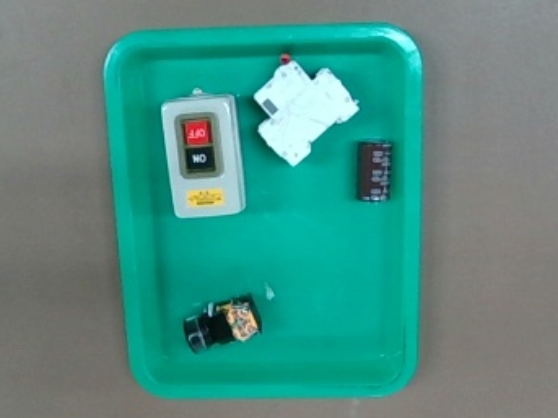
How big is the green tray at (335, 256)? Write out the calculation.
Physical size ≈ 33.0 cm
Edge pixels: (262, 27), (266, 396)
Size in the image = √((266 - 262)² + (396 - 27)²) = 369 px
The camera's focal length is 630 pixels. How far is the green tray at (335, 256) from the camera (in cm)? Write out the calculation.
Depth = focal length · physical size / size in the image = 630 · 33.0 / 369 = 56.3 cm
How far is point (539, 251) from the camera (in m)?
0.58
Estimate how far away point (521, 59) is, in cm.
53.8
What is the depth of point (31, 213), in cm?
58.4
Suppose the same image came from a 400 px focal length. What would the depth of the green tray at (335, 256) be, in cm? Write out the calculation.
Depth = focal length · physical size / size in the image = 400 · 33.0 / 369 = 35.8 cm
